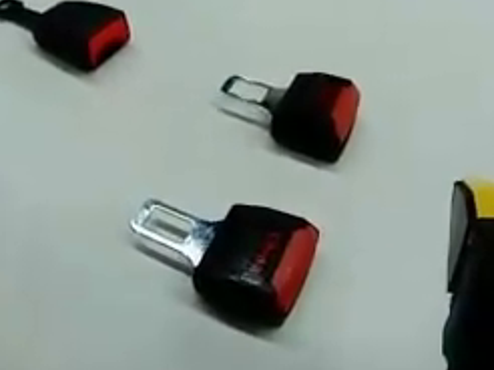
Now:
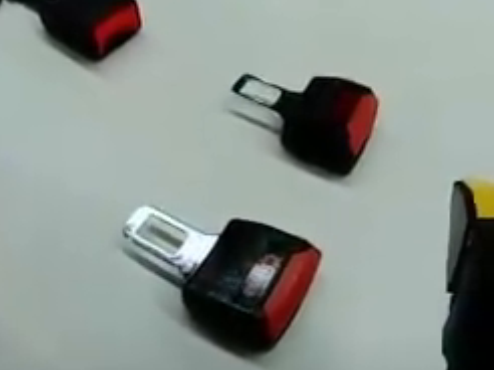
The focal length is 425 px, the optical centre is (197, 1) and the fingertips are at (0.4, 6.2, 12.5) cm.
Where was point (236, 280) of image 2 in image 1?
[243, 258]
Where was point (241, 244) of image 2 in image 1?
[245, 227]
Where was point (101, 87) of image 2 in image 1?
[95, 96]
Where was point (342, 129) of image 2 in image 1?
[327, 119]
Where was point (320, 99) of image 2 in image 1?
[304, 93]
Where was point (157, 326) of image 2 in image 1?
[166, 312]
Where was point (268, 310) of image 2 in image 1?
[275, 285]
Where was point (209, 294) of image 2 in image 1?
[219, 274]
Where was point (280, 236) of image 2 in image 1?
[280, 217]
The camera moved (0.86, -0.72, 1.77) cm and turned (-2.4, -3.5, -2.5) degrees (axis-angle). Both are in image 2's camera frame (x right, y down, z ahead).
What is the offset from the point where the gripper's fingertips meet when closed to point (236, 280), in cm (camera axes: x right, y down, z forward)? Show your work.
Match in image 1: (243, 258)
Lens distortion: too large to triangulate
Depth by eye ≈ 14.7 cm
Right of the camera ≈ 1.6 cm
Down from the camera ≈ 11.5 cm
From the fingertips = (right, down, depth) - fingertips = (1.6, 11.5, 14.7) - (0.4, 6.2, 12.5) = (1.2, 5.3, 2.2) cm
Would closing now pinch that exact spot? no
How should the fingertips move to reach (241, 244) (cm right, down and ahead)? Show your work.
Match in image 1: (245, 227)
Lens distortion: too large to triangulate
Depth by eye ≈ 16.2 cm
Right of the camera ≈ 1.9 cm
Down from the camera ≈ 10.5 cm
From the fingertips = (right, down, depth) - fingertips = (1.9, 10.5, 16.2) - (0.4, 6.2, 12.5) = (1.5, 4.3, 3.7) cm
Would closing now pinch that exact spot? no
